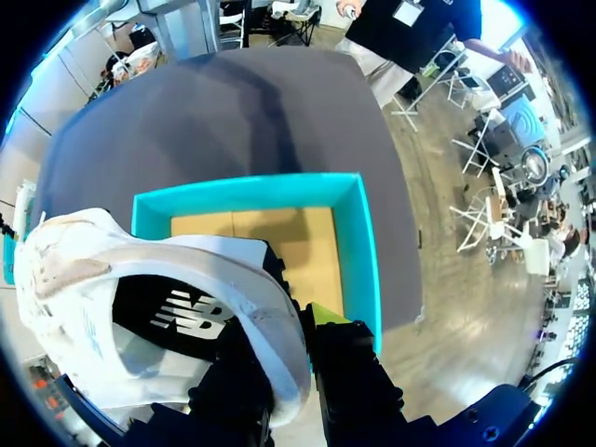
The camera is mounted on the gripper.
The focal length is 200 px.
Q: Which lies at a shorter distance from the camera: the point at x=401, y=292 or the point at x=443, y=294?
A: the point at x=401, y=292
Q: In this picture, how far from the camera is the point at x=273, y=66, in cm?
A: 48cm
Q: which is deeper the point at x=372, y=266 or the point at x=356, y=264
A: the point at x=356, y=264
